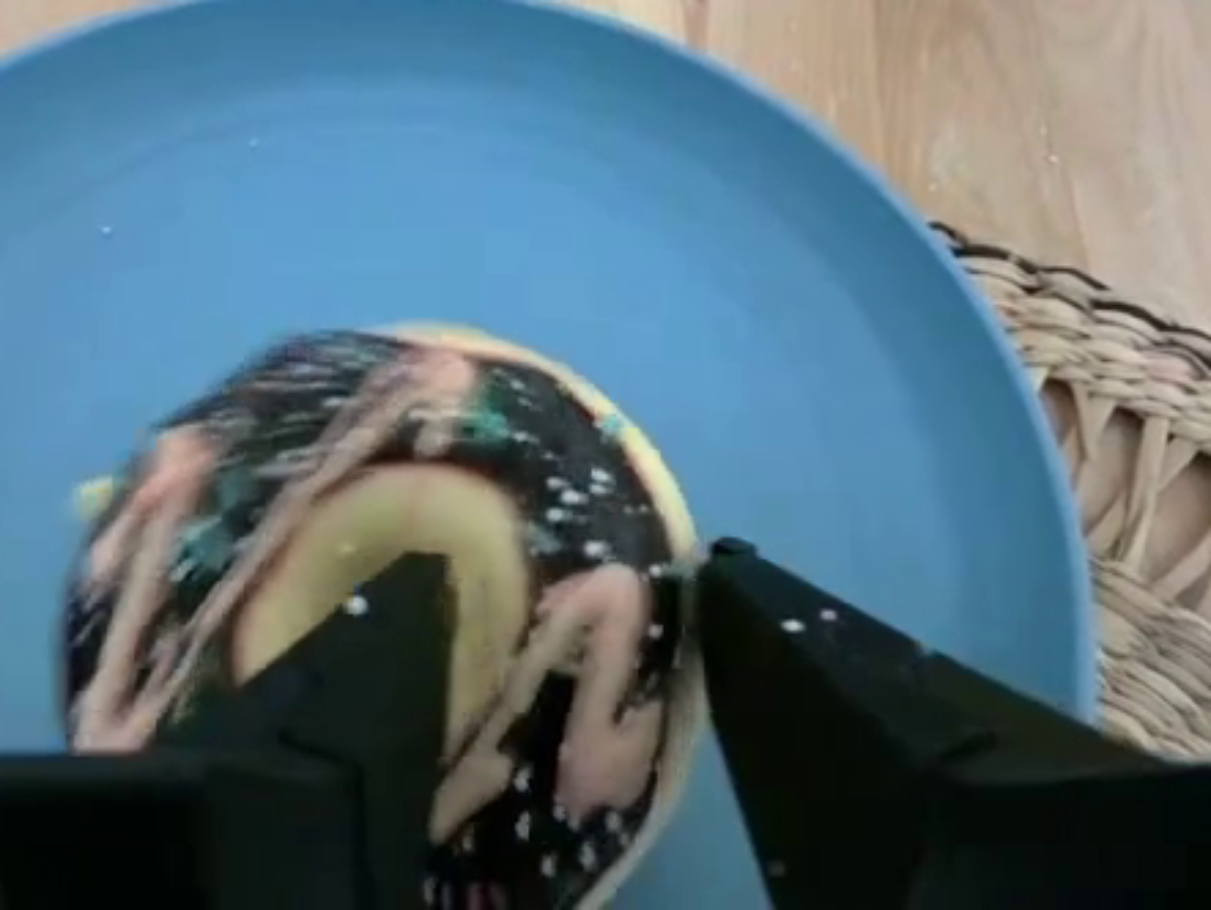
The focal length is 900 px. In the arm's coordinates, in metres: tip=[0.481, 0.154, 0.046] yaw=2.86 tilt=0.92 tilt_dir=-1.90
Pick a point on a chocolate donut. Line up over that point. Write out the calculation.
Chocolate donut: at (579, 505)
Where the gripper would land: (579, 577)
Offset right in the image ≈ -0.001 m
Offset up in the image ≈ 0.004 m
Image right, in the arm's axes = (cos(yaw), sin(yaw)) = (cos(2.86), sin(2.86)) = (-0.961, 0.278)
Image up, in the arm's axes = (-sin(yaw), cos(yaw)) = (-0.278, -0.961)
Move = offset right × image right + offset up × image up = -0.001 × (-0.961, 0.278) + 0.004 × (-0.278, -0.961) = (0.000, -0.004) m
Target = tip + move = (0.481, 0.154) + (0.000, -0.004) = (0.481, 0.150) m
Distance to move = √(0.000² + (-0.004)²) = 0.004 m
Lined up before moving (within 0.02 m)? 0.004 < 0.02, so yes
